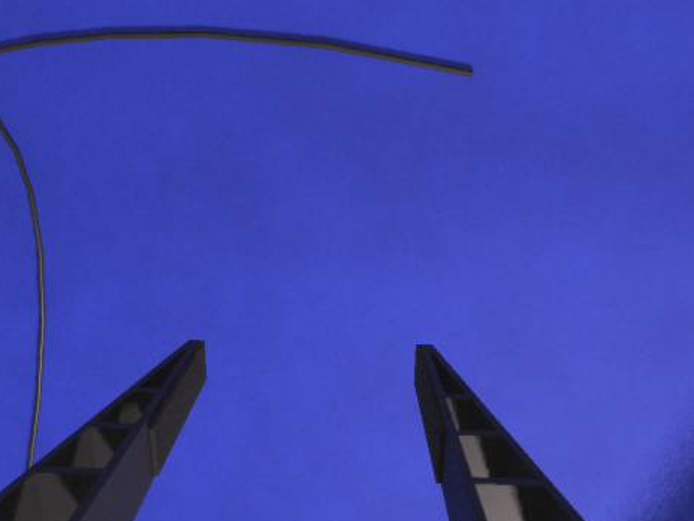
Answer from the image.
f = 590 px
In camera coordinates, the spot at pixel [90, 381] has a depth of 41 centimetres.
Relative to the camera, the spot at pixel [593, 208] sits at a depth of 33 centimetres.
The z-distance from the camera to the spot at pixel [509, 256] is 35 centimetres.
The estimated depth of the spot at pixel [102, 283] from the camera is 39 centimetres.
The estimated depth of the spot at pixel [102, 84] from the camera is 34 centimetres.
The straight-line distance between the spot at pixel [90, 381] and the spot at pixel [509, 256] is 30 centimetres.
The spot at pixel [587, 460] is at a depth of 38 centimetres.
Relative to the camera, the spot at pixel [639, 26] sits at a depth of 30 centimetres.
